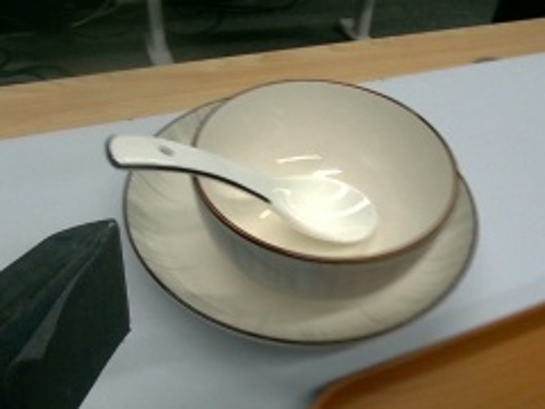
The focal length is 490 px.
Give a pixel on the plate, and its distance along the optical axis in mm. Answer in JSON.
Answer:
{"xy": [194, 276], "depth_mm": 237}

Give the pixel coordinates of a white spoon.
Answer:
(273, 185)

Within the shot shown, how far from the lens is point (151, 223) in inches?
9.79

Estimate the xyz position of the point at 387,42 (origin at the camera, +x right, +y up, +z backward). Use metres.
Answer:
(0.117, 0.164, -0.497)

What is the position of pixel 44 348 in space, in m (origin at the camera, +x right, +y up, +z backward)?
(-0.030, -0.019, -0.066)

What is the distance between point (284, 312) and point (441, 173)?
0.093 meters

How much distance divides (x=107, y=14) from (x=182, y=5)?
11.35 inches

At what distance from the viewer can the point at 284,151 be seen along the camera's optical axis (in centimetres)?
25.4

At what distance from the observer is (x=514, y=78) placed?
41.7 centimetres

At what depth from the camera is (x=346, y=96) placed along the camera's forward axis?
9.87 inches

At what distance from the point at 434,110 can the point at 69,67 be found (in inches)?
55.72

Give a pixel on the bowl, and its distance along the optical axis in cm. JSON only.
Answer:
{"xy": [387, 139], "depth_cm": 24.6}

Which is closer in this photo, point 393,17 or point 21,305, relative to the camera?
point 21,305

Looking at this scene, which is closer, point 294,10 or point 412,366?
point 412,366

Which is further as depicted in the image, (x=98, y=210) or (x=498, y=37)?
(x=498, y=37)

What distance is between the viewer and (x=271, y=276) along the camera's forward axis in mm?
187

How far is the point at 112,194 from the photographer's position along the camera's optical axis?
0.955 ft

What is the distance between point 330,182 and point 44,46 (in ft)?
5.293

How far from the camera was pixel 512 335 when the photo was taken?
0.232 metres

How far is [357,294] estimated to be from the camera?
19.7 centimetres
